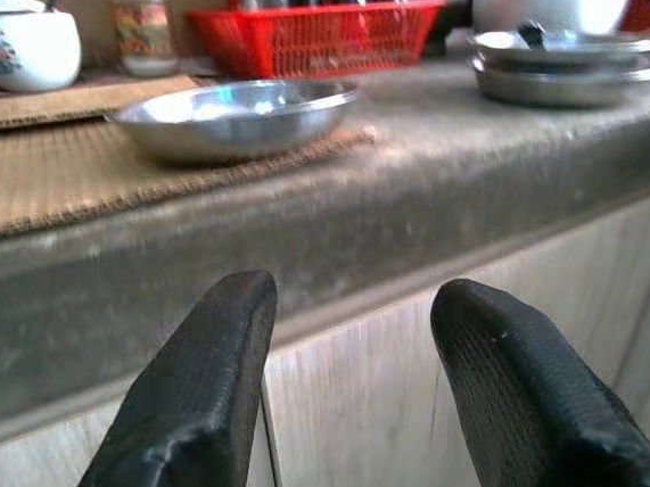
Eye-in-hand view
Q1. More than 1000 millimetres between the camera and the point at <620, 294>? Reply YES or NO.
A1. NO

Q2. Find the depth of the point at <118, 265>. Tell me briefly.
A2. 222 millimetres from the camera.

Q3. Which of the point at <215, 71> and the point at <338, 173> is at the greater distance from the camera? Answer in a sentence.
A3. The more distant is the point at <215, 71>.

